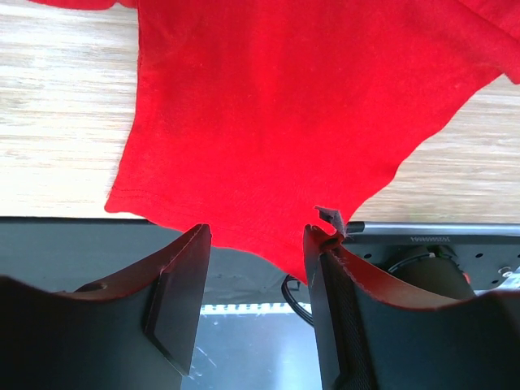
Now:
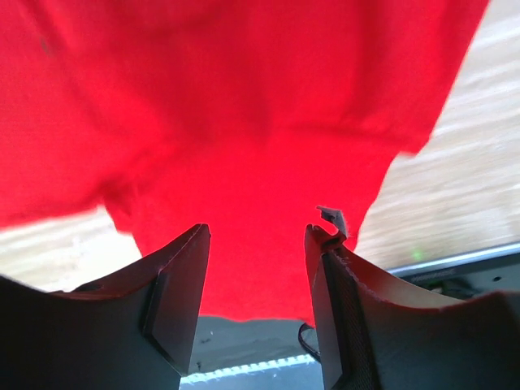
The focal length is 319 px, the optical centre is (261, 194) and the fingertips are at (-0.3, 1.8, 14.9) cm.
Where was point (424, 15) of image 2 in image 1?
out of view
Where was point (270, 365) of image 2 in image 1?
[240, 309]
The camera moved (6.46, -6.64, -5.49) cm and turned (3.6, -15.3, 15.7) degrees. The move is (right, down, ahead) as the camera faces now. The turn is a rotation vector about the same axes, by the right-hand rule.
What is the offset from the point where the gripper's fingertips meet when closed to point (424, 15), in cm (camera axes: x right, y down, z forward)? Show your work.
Same point in image 1: out of view, so can't triangulate
Depth by eye ≈ 15.0 cm
Right of the camera ≈ 7.8 cm
Down from the camera ≈ -8.6 cm
Offset = (right, down, depth) − fingertips = (7.8, -8.6, 15.0) − (-0.3, 1.8, 14.9) = (8.1, -10.4, 0.1) cm
Between the fingers? no
